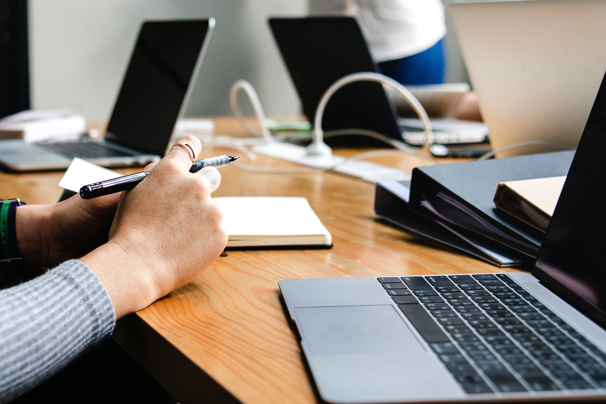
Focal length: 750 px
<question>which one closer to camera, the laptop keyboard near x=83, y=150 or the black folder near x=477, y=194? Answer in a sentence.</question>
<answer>That's the black folder.</answer>
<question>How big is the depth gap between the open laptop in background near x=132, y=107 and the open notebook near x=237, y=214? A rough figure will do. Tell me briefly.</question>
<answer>About 16 inches further away.</answer>
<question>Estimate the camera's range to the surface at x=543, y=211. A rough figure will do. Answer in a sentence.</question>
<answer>That's 26 inches.</answer>
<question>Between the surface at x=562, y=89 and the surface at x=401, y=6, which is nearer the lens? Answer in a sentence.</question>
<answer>The closer one is the surface at x=562, y=89.</answer>
